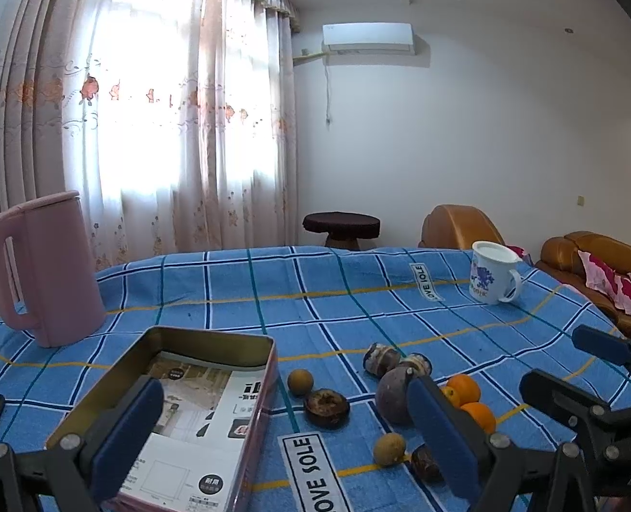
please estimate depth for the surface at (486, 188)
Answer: 225.6cm
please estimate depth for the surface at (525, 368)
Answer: 28.9cm
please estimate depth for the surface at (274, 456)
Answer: 19.0cm
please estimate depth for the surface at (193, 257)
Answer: 49.1cm
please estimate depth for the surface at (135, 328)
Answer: 35.6cm
